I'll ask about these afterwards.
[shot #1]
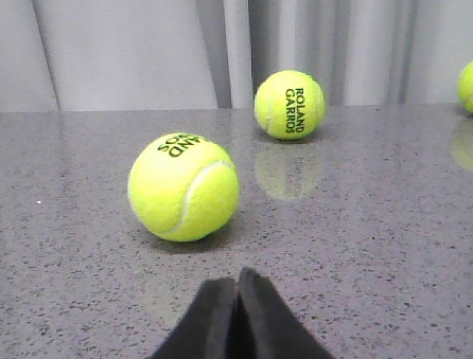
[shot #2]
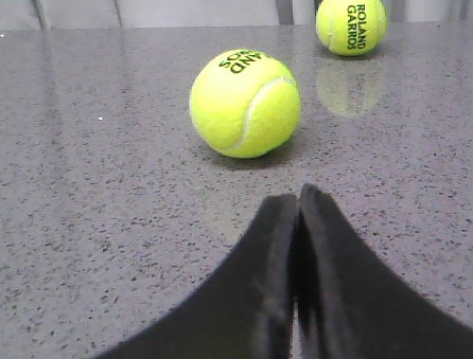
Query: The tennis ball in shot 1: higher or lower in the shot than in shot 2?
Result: lower
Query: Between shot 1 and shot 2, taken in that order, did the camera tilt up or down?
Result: down
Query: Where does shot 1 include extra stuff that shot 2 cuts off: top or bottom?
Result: top
